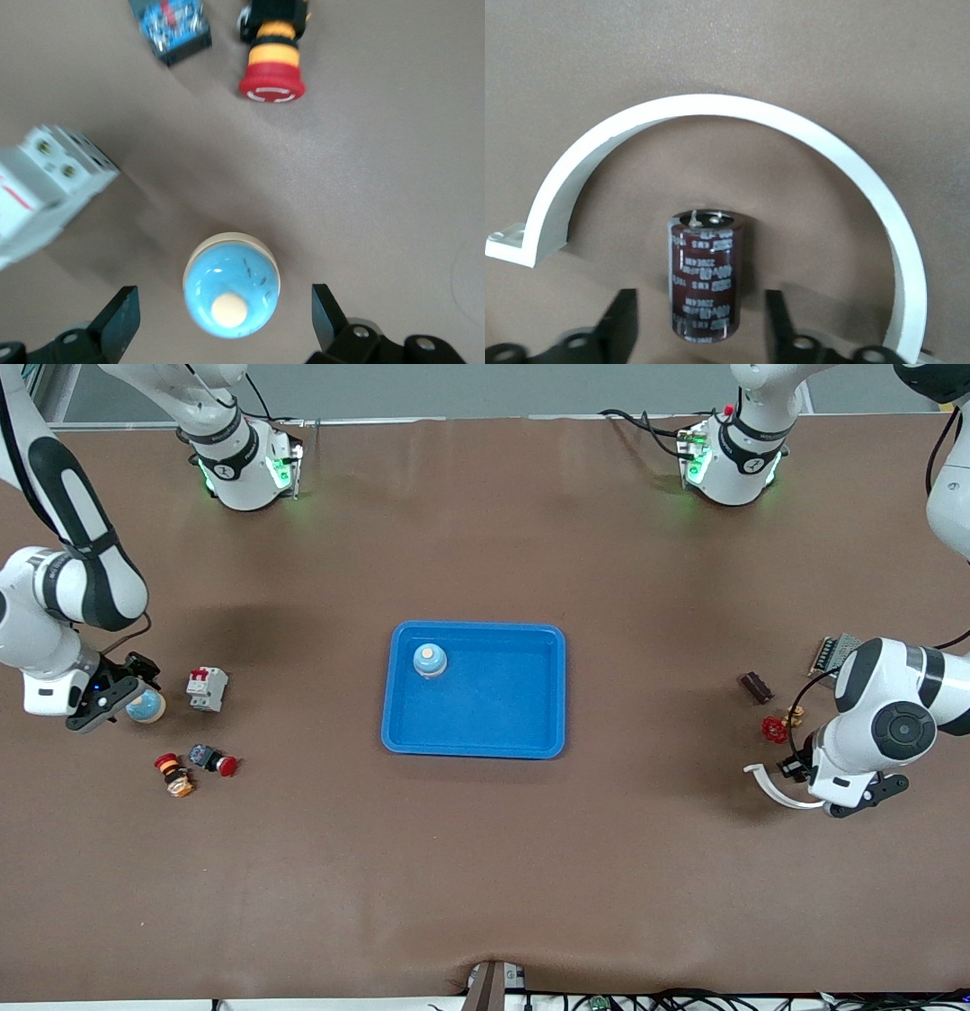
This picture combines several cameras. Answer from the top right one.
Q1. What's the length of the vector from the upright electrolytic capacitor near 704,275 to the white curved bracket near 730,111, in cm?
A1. Roughly 6.1cm in a straight line.

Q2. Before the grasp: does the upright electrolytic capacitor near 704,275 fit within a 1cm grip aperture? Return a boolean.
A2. false

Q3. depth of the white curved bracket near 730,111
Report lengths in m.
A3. 0.132m or so.

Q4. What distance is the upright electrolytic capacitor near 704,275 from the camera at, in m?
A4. Estimated at 0.140m.

